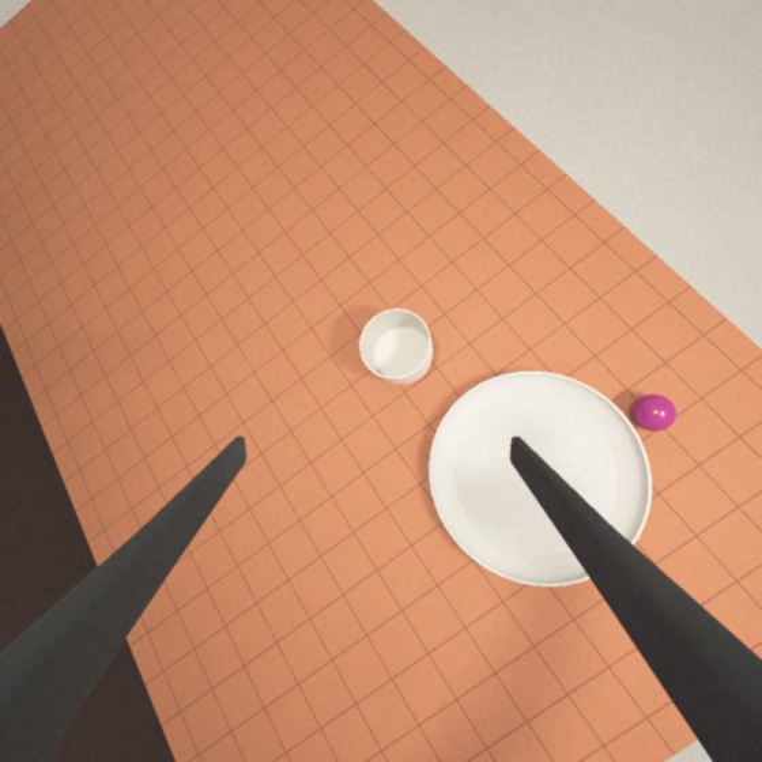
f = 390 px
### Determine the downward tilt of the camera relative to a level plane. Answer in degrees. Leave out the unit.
74

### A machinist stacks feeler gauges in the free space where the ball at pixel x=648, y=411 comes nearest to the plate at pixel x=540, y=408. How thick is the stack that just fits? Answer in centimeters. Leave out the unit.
0.6

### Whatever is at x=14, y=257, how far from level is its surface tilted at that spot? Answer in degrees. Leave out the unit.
0

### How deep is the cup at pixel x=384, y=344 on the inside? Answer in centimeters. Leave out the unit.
5.8

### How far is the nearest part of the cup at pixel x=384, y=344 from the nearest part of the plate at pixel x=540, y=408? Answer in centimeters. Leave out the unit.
5.7

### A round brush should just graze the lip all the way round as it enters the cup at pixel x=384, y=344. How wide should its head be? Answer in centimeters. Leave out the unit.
8.7

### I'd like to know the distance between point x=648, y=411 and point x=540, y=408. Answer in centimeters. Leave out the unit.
11.2

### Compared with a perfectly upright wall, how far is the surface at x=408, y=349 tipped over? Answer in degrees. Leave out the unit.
90

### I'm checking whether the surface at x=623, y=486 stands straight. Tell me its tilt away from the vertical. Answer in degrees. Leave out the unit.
69

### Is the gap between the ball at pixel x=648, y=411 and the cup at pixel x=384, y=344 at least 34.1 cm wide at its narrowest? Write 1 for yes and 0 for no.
0

